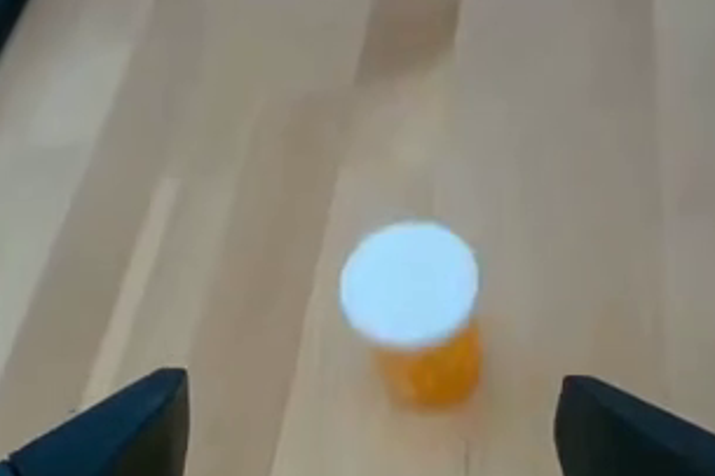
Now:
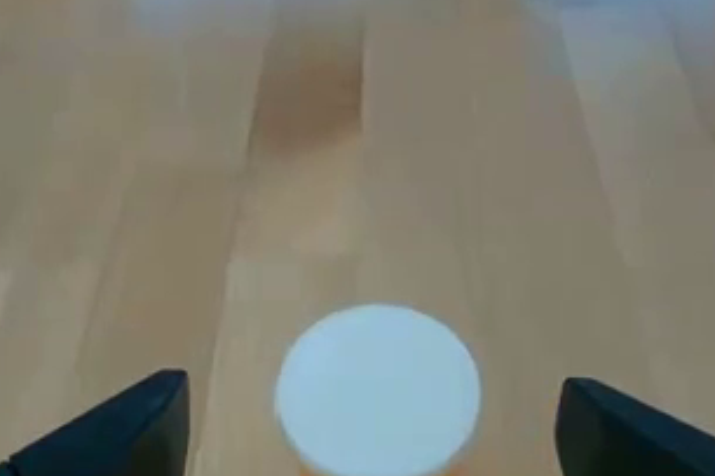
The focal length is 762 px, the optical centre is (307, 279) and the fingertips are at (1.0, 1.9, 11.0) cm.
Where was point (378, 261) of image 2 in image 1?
[455, 172]
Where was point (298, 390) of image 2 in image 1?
[355, 284]
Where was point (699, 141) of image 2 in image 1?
out of view
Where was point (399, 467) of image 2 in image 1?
[418, 337]
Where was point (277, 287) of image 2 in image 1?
[372, 193]
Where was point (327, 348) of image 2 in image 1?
[374, 260]
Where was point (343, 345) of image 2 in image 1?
[385, 259]
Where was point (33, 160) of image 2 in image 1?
[189, 87]
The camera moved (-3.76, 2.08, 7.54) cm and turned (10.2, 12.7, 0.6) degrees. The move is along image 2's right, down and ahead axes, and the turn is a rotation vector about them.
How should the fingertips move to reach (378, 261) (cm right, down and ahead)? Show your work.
Same point in image 1: (455, 172)
Lens distortion: small
With the camera's turn undone = (455, 172) rotated by (-10.2, -12.7, -0.6) degrees = (283, 309)
Shift in x = 283 − 378 = -95 px
Pixels from centre = 283 − 307 = -24 px
Depth = (focal length × move right − pixels from centre × move ahead) / shift = (762 × (-3.76) − (-24) × 7.54) / (-95) = (-2865.12 − (-180.96)) / (-95) = -2684.16 / (-95) = 28.3 cm
Right of the camera = (x − centre x) × depth / focal length = (378 − 307) × 28.3 / 762 = 2.6 cm
Down from the camera = (y − centre y) × depth / focal length = (261 − 279) × 28.3 / 762 = -0.7 cm
From the fingertips = (right, down, depth) − fingertips = (2.6, -0.7, 28.3) − (1.0, 1.9, 11.0) = (1.6, -2.6, 17.3) cm
Between the fingers? no
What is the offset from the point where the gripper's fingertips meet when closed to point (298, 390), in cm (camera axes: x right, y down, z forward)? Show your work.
Same point in image 1: (355, 284)
Lens distortion: small
With the camera's turn undone = (355, 284) rotated by (-10.2, -12.7, -0.6) degrees = (185, 423)
Shift in x = 185 − 298 = -113 px
Pixels from centre = 185 − 307 = -122 px
Depth = (focal length × move right − pixels from centre × move ahead) / shift = (762 × (-3.76) − (-122) × 7.54) / (-113) = (-2865.12 − (-919.88)) / (-113) = -1945.24 / (-113) = 17.2 cm
Right of the camera = (x − centre x) × depth / focal length = (298 − 307) × 17.2 / 762 = -0.2 cm
Down from the camera = (y − centre y) × depth / focal length = (390 − 279) × 17.2 / 762 = 2.5 cm
From the fingertips = (right, down, depth) − fingertips = (-0.2, 2.5, 17.2) − (1.0, 1.9, 11.0) = (-1.2, 0.6, 6.2) cm
Between the fingers? no
